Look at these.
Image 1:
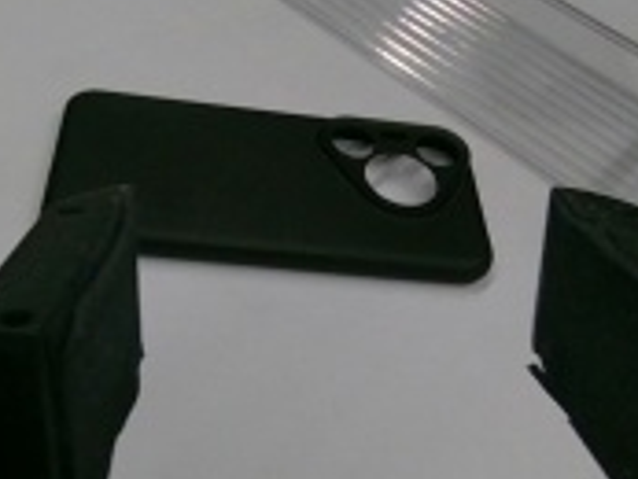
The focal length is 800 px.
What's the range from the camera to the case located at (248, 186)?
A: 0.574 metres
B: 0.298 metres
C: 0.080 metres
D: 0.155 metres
B
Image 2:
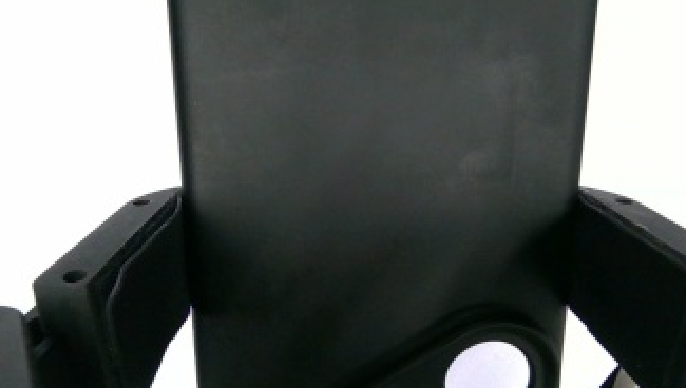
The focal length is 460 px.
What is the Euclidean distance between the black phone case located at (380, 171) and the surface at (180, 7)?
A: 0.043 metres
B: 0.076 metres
A
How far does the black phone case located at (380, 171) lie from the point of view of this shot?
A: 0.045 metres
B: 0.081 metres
B
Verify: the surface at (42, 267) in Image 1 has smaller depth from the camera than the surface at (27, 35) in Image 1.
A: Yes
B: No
A
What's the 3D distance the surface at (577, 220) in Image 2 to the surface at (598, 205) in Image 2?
0.006 metres
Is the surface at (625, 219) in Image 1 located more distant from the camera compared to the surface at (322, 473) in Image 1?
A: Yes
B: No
B
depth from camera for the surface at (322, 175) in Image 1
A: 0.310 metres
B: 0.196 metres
A
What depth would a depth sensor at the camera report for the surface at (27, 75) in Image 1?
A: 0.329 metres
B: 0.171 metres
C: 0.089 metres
A
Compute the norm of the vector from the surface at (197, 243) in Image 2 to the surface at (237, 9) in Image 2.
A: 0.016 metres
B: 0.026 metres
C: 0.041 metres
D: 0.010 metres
C
